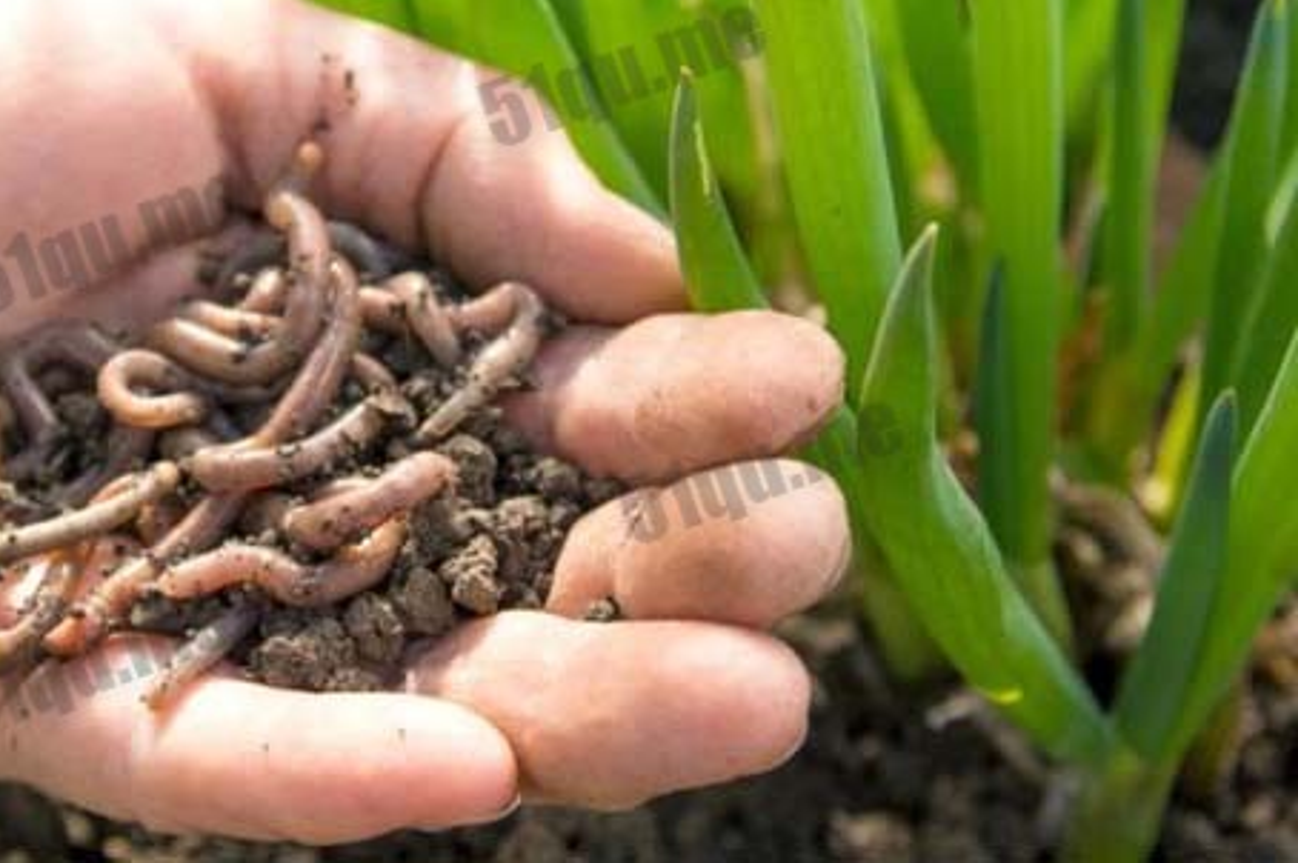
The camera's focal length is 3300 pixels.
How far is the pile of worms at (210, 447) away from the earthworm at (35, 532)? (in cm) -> about 2.5 cm
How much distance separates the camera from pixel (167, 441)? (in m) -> about 0.431 m
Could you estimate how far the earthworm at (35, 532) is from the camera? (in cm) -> about 41.4 cm
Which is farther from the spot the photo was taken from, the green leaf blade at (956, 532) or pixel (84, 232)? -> pixel (84, 232)
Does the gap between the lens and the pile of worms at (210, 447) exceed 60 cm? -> no
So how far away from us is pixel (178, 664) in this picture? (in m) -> about 0.391 m
